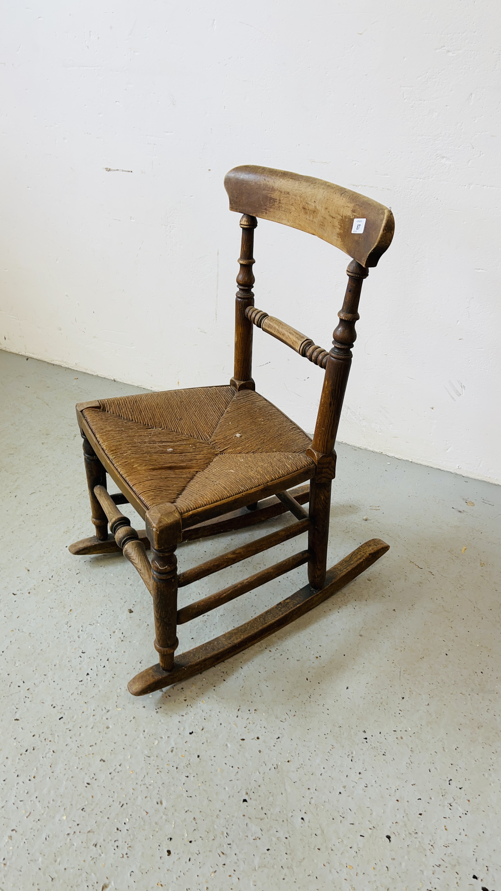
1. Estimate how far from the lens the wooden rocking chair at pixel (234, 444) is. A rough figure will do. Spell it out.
one hundred forty-four centimetres
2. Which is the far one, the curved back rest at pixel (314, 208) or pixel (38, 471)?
pixel (38, 471)
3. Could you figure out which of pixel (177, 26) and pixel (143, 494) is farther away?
pixel (177, 26)
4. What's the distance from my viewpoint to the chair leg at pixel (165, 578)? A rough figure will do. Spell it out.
one hundred twenty-six centimetres
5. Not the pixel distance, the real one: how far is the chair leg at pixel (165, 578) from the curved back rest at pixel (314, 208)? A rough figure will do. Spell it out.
seventy-one centimetres
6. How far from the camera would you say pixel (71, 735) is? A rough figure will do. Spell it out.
one hundred twenty-nine centimetres
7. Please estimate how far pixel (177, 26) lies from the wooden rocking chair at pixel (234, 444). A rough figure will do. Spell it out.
one hundred eighteen centimetres
